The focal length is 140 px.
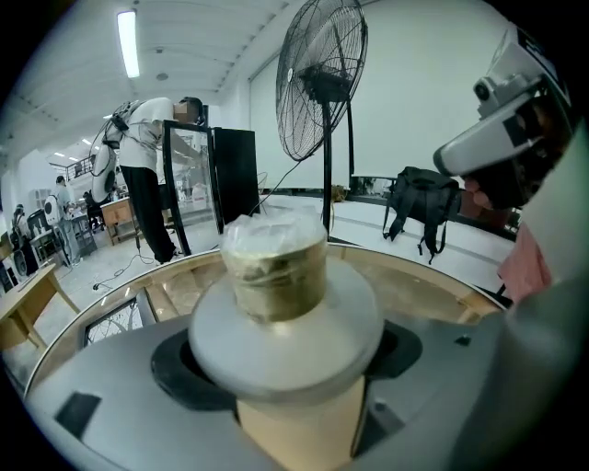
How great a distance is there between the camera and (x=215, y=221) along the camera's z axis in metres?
1.075

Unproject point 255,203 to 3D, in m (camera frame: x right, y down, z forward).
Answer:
(-0.363, -0.299, 1.287)

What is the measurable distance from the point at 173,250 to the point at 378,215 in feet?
5.847

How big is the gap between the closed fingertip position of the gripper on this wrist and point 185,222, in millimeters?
1044

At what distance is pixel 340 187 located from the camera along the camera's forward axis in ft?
4.069

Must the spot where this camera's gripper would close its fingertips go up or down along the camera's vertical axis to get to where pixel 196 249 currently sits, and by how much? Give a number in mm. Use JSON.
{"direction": "down", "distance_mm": 60}

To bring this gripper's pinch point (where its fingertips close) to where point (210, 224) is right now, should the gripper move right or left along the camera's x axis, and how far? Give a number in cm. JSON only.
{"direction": "left", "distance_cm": 68.6}

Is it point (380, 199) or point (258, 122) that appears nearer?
point (380, 199)

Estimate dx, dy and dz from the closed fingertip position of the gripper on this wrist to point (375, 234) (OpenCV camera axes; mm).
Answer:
(624, -59, 861)

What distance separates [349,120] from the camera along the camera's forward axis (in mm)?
994

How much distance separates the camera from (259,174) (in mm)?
2161

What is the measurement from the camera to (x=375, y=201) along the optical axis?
3.665 feet

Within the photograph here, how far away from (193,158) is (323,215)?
97.3cm

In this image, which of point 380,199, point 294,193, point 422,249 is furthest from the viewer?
point 294,193

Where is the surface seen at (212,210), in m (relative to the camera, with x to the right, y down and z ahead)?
(-0.660, -0.202, 1.029)

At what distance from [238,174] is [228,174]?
91mm

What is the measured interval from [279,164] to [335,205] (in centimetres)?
109.8

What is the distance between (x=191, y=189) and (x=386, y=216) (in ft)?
4.522

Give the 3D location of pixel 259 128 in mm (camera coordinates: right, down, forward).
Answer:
(-553, -1727, 1887)

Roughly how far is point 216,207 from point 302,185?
41.00 inches

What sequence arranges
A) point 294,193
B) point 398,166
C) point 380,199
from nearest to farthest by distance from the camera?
point 398,166 < point 380,199 < point 294,193

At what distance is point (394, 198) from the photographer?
0.803 metres

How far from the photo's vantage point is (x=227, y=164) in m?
0.999

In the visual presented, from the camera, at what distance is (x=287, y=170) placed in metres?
1.738

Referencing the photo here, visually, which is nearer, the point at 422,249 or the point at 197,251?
the point at 422,249

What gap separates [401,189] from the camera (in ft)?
2.436

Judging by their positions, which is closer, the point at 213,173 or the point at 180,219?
the point at 180,219
